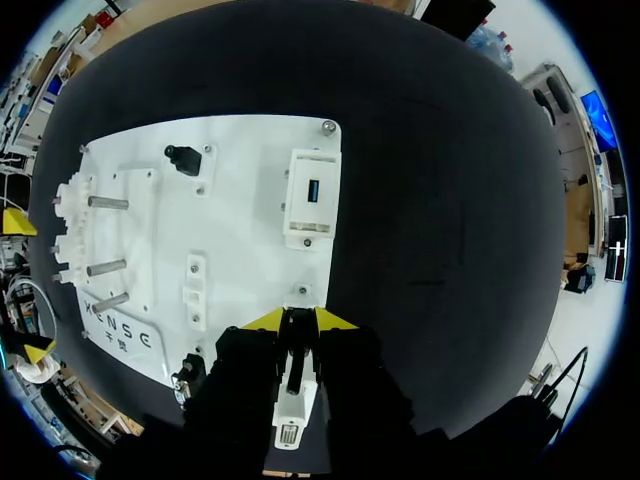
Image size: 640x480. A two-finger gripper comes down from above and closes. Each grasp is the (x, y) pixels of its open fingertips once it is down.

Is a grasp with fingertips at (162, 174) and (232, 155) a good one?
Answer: Yes

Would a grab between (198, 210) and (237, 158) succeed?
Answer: No

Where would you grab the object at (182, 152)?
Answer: [[167, 172], [226, 159]]

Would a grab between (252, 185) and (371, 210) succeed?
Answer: Yes

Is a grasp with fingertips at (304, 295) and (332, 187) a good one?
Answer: No

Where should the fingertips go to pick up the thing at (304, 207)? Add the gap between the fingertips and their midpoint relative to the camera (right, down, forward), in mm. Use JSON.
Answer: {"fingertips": [[271, 193], [353, 197]], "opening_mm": 51, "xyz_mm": [2, -24, 130]}

